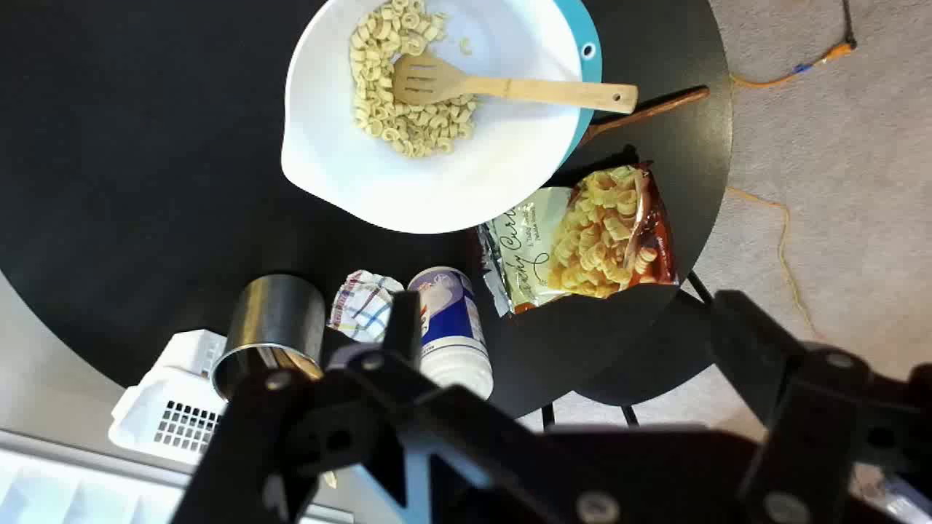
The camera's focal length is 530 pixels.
Which object has the greater depth, the slotted wooden spatula or the snack bag? The snack bag
What's the span of the snack bag along its longest direction, in inches? 10.9 inches
How wide should I open the fingers to get around the snack bag, in inches? 6.4 inches
Distance from the slotted wooden spatula at (x=432, y=81) to the snack bag at (x=577, y=242), in inches? 12.4 inches
